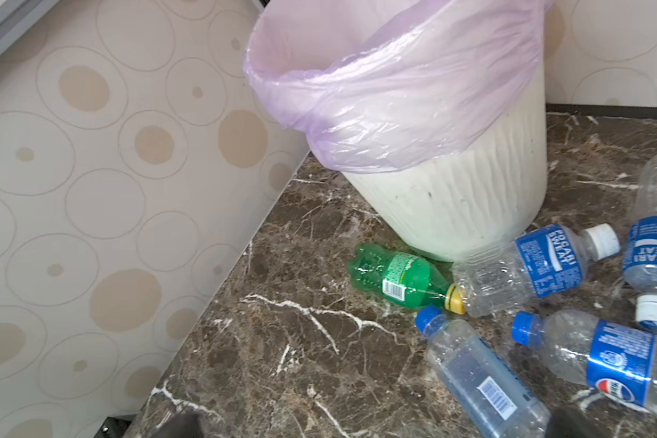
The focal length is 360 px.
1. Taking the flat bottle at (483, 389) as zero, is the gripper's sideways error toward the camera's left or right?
left
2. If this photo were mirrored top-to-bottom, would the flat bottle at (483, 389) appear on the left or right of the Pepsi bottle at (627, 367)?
left
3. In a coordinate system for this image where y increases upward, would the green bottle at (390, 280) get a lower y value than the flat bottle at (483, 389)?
no
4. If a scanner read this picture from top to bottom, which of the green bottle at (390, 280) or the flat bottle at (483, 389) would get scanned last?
the flat bottle
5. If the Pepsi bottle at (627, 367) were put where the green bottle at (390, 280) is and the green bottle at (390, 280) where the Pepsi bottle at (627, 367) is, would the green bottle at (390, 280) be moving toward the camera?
yes
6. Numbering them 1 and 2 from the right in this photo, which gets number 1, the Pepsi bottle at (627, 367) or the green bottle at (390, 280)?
the Pepsi bottle
